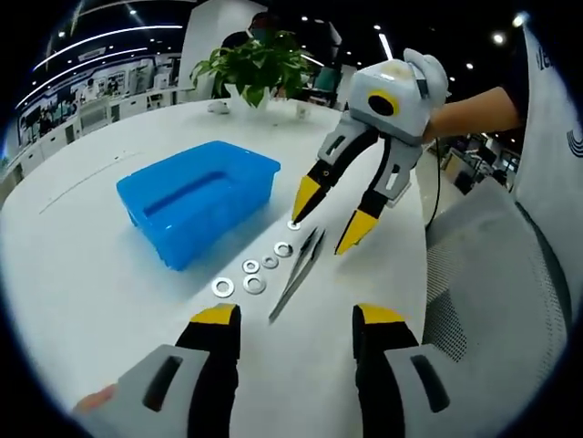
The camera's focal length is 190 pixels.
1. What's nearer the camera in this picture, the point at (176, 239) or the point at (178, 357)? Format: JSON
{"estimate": "point at (178, 357)"}
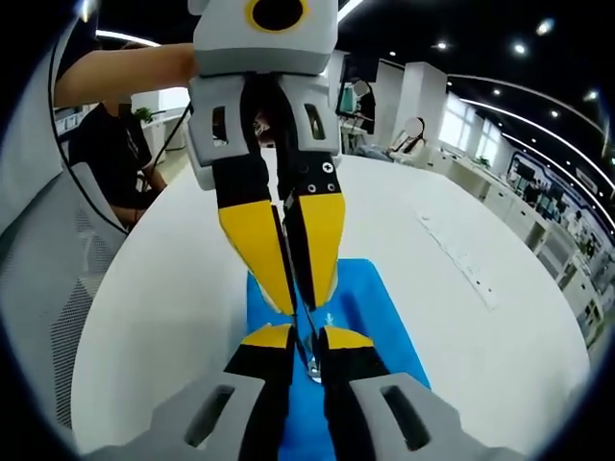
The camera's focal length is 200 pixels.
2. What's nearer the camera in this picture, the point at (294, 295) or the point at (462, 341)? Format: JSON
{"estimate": "point at (294, 295)"}
